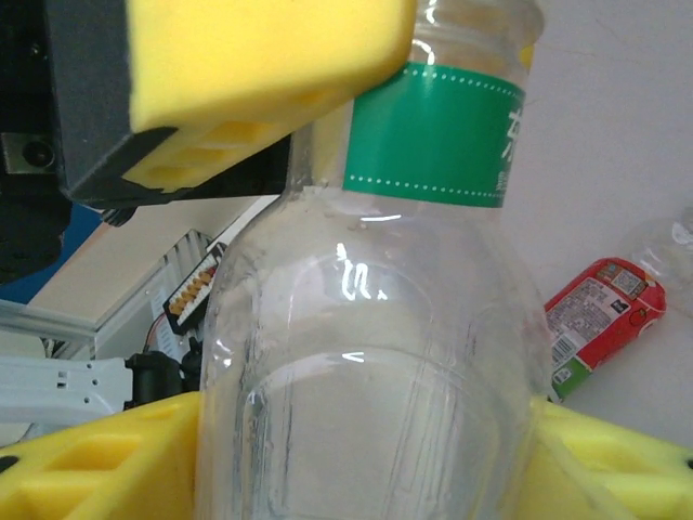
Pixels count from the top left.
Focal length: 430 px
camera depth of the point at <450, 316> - 6.6 centimetres
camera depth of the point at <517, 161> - 45.0 centimetres
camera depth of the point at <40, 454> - 6.4 centimetres
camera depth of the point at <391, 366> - 6.5 centimetres
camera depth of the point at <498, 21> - 6.4 centimetres
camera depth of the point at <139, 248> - 71.6 centimetres
